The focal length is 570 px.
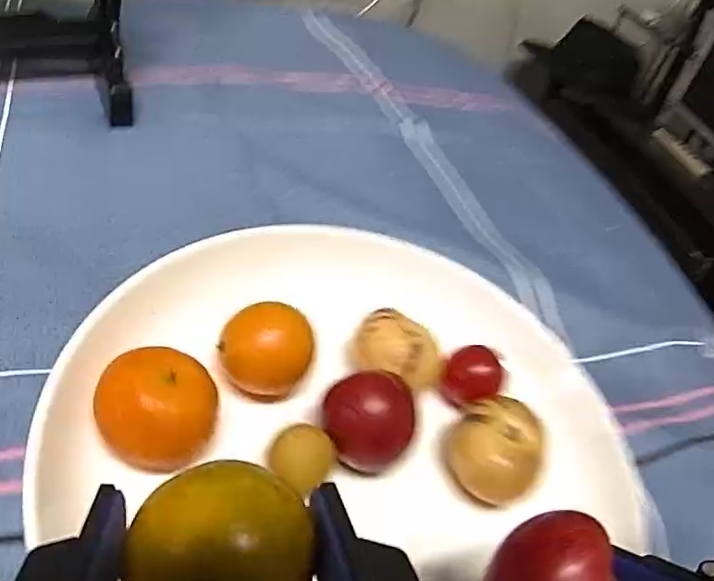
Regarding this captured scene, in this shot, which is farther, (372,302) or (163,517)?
(372,302)

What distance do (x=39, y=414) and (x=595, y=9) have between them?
5.038 feet

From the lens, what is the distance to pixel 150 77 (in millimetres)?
407

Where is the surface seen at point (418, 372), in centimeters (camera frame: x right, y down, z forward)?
(2.6, 3.3, 23.6)

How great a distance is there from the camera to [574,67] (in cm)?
113.1

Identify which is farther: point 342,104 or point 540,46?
point 540,46

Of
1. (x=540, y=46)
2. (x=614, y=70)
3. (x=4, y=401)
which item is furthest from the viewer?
(x=540, y=46)

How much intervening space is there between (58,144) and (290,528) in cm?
31.8

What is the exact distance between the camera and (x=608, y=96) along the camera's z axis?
43.38 inches

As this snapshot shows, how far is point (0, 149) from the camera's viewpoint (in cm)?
30.1

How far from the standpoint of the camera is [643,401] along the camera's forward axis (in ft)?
1.033

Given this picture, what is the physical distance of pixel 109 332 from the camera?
198mm

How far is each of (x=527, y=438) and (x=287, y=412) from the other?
0.335 feet

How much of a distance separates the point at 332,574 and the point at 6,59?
41.2 cm

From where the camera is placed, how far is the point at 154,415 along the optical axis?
6.84 inches

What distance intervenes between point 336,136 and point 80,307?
0.233 meters

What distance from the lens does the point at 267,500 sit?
10.2 centimetres

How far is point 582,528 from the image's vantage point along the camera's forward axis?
140 mm

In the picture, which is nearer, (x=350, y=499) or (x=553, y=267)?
(x=350, y=499)

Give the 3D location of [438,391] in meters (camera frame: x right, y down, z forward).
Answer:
(0.040, 0.047, 0.265)

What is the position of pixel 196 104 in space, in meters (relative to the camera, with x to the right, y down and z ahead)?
(-0.112, -0.140, 0.392)

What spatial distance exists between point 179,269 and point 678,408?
313 millimetres

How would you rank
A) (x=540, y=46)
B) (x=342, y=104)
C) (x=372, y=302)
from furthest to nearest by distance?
1. (x=540, y=46)
2. (x=342, y=104)
3. (x=372, y=302)
